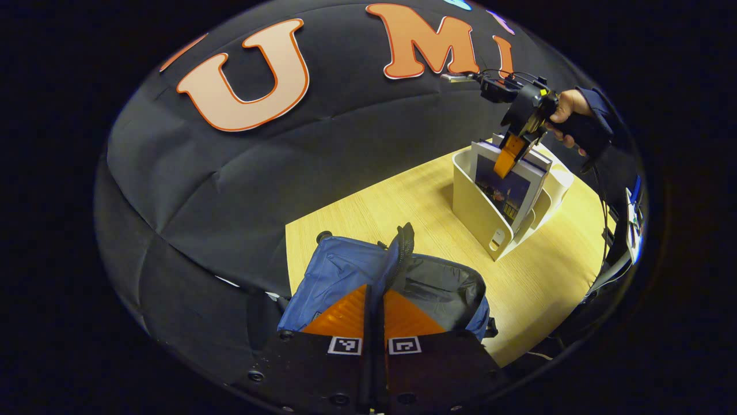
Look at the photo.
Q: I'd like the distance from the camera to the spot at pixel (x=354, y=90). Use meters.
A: 0.366m
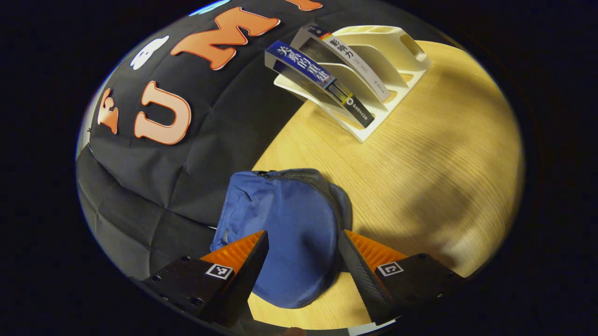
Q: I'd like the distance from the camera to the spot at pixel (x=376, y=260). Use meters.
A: 0.073m
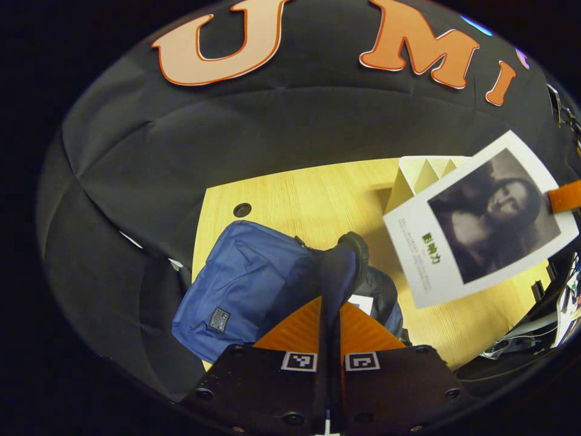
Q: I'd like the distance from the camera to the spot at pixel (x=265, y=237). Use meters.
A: 0.376m
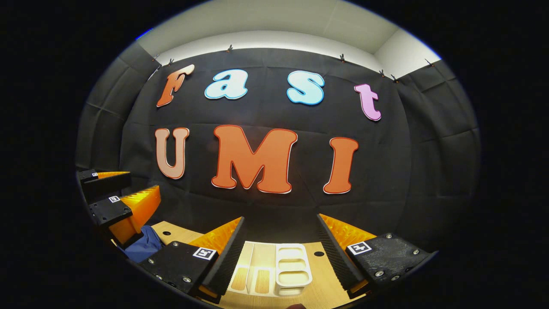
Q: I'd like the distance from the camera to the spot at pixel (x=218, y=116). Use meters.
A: 0.578m
